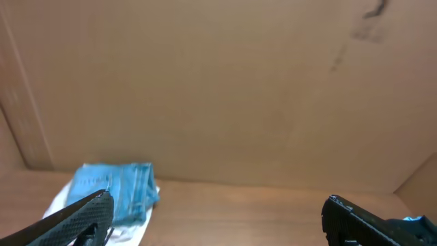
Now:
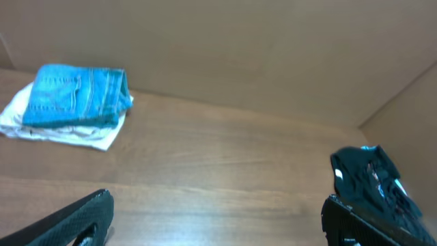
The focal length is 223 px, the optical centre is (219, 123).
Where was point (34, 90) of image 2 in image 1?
[70, 193]
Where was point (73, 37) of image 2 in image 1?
[107, 140]
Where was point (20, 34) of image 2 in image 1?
[64, 142]
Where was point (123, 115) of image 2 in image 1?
[150, 208]
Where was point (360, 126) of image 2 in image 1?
[395, 191]
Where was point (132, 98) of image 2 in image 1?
[158, 189]
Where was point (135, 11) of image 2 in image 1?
[161, 115]
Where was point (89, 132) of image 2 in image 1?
[119, 234]
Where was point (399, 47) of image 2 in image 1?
[417, 116]
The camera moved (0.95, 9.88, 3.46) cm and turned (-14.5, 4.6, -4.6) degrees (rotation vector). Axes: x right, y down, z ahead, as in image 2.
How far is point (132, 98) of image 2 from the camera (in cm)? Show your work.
Match in image 1: (158, 189)
Lens distortion: small
With the camera's turn undone = (158, 189) rotated by (14.5, -4.6, 4.6) degrees = (138, 126)
Shift in y = 126 - 98 = 28 px
Pixels from centre = 126 - 123 = 3 px
Depth = (focal length * move down - pixels from centre * move ahead) / shift = (223 * 9.88 - 3 * 3.46) / 28 = (2203.24 - 10.38) / 28 = 2192.86 / 28 = 78.3 cm
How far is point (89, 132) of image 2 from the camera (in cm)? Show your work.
Match in image 1: (119, 234)
Lens distortion: small
With the camera's turn undone = (119, 234) rotated by (14.5, -4.6, 4.6) degrees = (100, 165)
Shift in y = 165 - 132 = 33 px
Pixels from centre = 165 - 123 = 42 px
Depth = (focal length * move down - pixels from centre * move ahead) / shift = (223 * 9.88 - 42 * 3.46) / 33 = (2203.24 - 145.32) / 33 = 2057.92 / 33 = 62.4 cm
